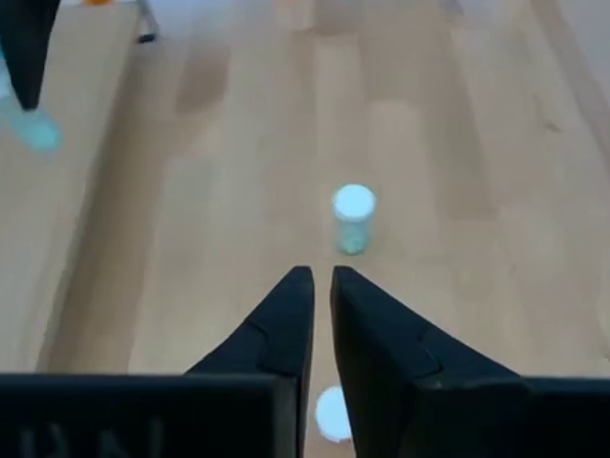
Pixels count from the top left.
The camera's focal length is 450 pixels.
How wide is the white cap located at (354, 197), so I know how far to open the claw? Round it. Reply in plain English.
Answer:
Maybe 3cm.
how far away is the white cap located at (354, 197) from the camera in this shot
Round it. Reply in plain English.
Answer:
Close to 30cm.
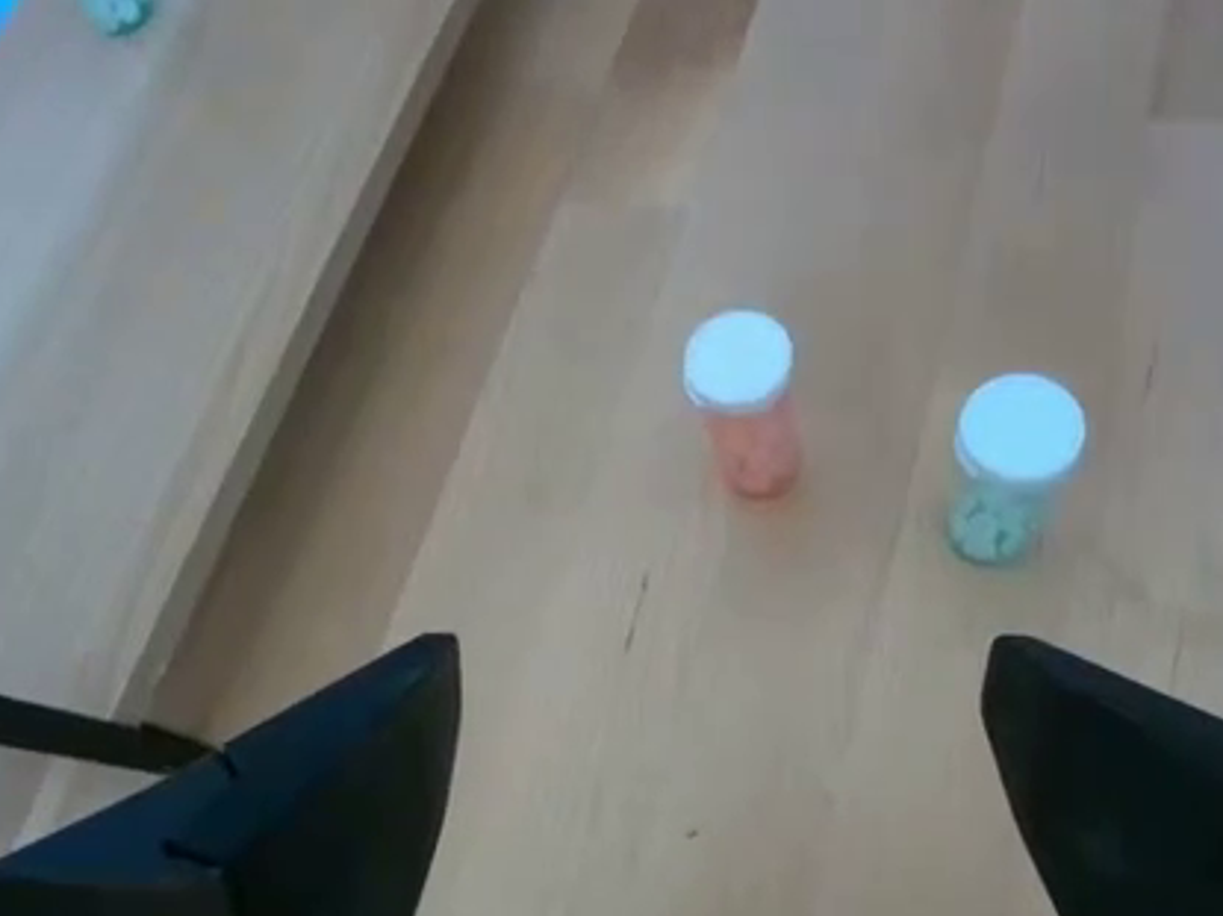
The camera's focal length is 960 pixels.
how far away is the white cap located at (738, 354) from the camera in this shot
Round it. Reply in plain English.
Answer:
Close to 23cm.
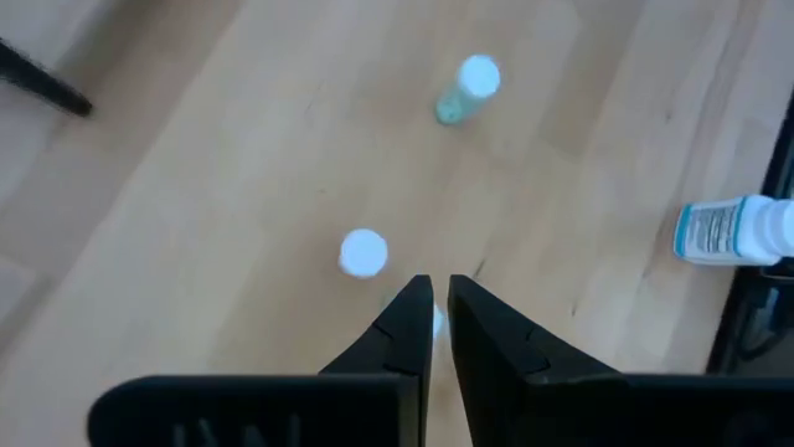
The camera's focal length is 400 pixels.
how far away is the bottle located at (735, 231) from the camera in this shot
Round it. Reply in plain English.
Answer:
Close to 30cm.
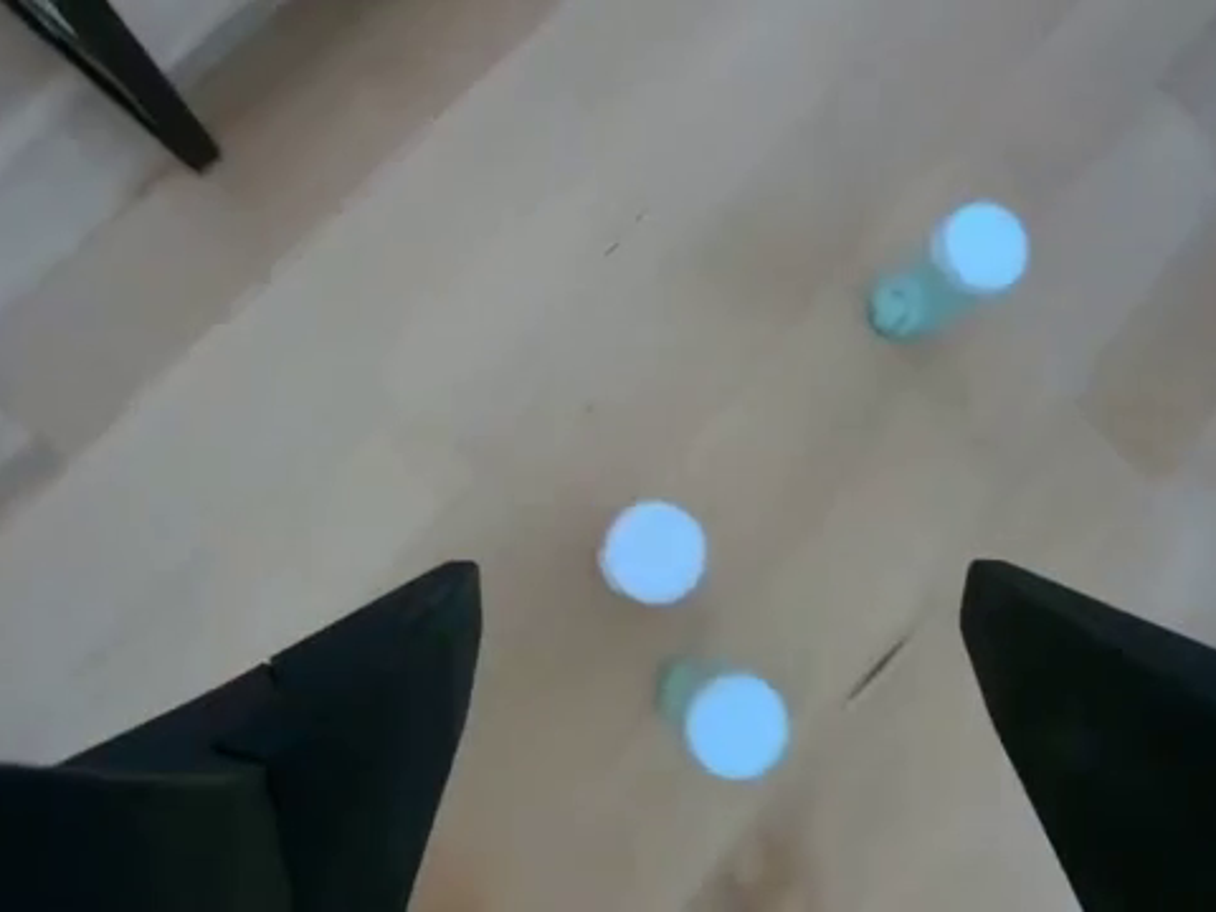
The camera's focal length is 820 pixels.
how far away is the bottle located at (976, 257) from the camera in this shot
Round it. Reply in plain English.
Answer:
Close to 24cm.
